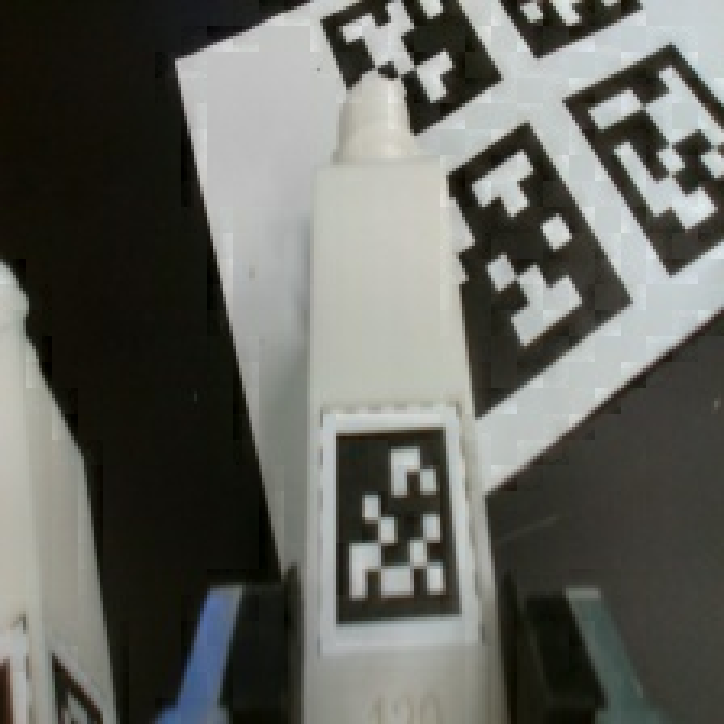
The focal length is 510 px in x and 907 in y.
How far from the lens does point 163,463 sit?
0.409 ft

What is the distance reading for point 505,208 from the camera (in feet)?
0.501

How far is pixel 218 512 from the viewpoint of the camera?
12.0 centimetres

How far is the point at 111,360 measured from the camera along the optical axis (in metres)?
0.137

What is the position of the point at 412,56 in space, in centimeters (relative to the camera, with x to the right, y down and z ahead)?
(1.6, -6.0, 18.1)

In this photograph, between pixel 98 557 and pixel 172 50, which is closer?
pixel 98 557

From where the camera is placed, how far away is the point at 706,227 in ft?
0.485

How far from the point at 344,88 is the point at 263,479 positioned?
0.088 m

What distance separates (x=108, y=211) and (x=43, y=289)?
2.2 centimetres

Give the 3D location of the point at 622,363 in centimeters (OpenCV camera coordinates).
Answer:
(6.6, 0.1, 13.2)

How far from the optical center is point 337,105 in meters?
0.172

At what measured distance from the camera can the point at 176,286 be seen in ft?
0.477

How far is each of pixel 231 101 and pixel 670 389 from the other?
14.1cm

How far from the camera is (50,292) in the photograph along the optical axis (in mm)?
146

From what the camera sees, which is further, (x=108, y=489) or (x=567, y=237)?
(x=567, y=237)

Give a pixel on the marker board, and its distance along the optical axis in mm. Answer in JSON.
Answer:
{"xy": [276, 221], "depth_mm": 153}

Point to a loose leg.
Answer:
[395, 389]

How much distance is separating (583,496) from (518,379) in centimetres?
2.2
